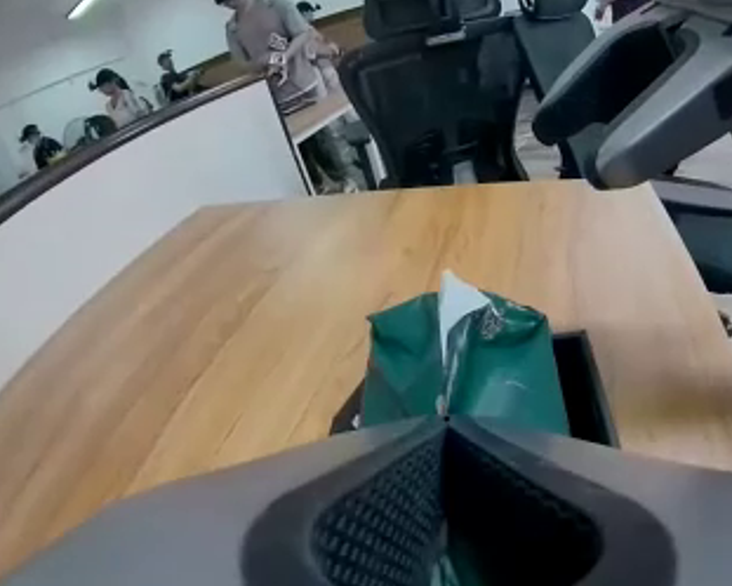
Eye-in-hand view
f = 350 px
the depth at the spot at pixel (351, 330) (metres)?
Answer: 0.397 metres
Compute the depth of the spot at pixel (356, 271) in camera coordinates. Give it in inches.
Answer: 18.8 inches
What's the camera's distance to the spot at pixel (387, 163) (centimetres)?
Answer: 99.5 centimetres
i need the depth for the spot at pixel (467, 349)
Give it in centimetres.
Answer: 13.2 centimetres
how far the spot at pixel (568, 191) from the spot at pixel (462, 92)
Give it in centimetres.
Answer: 50.6 centimetres
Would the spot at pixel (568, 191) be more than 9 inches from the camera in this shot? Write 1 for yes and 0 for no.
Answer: 1
